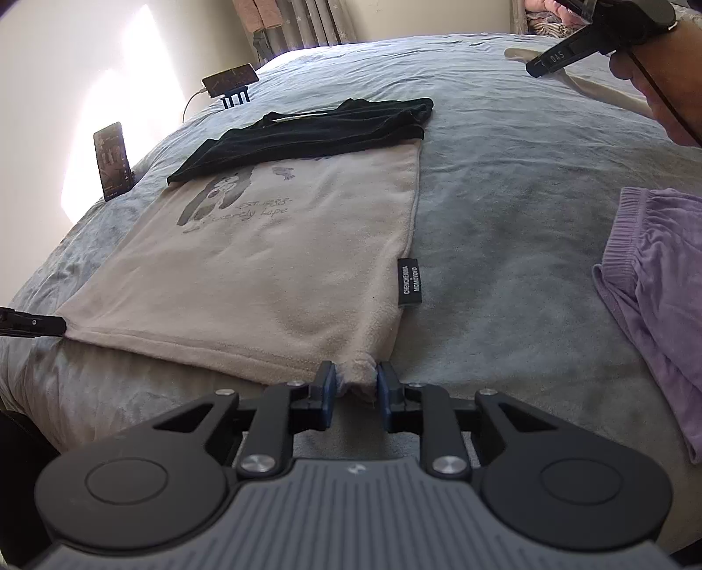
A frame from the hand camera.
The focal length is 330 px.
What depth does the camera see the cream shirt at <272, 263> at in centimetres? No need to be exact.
About 24 centimeters
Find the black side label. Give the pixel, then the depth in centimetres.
<409, 281>, 19 centimeters
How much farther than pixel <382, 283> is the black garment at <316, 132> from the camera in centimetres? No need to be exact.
About 20 centimeters
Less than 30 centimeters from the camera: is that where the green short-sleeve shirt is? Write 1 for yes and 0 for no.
I don't see any green short-sleeve shirt in this image.
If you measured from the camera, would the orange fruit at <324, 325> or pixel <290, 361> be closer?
I can't see the orange fruit here.
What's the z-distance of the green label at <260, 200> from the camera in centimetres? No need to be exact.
The camera can't see the green label from here.
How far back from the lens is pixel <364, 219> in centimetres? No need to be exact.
About 25 centimeters
